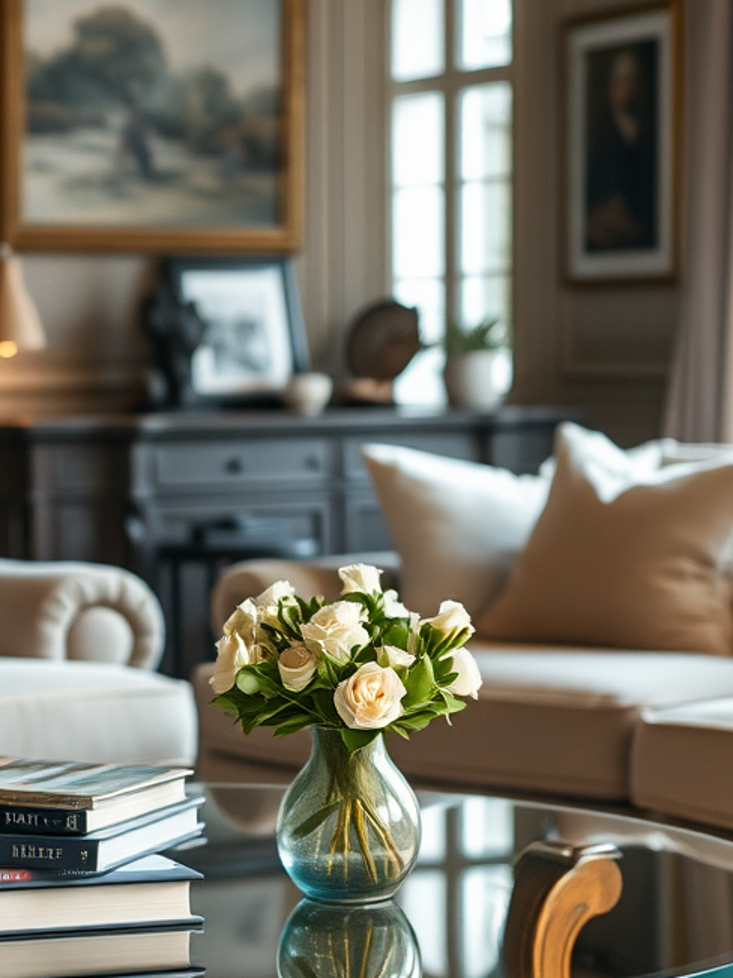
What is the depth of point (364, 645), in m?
2.277
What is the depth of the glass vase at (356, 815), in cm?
231.2
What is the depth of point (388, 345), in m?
6.340
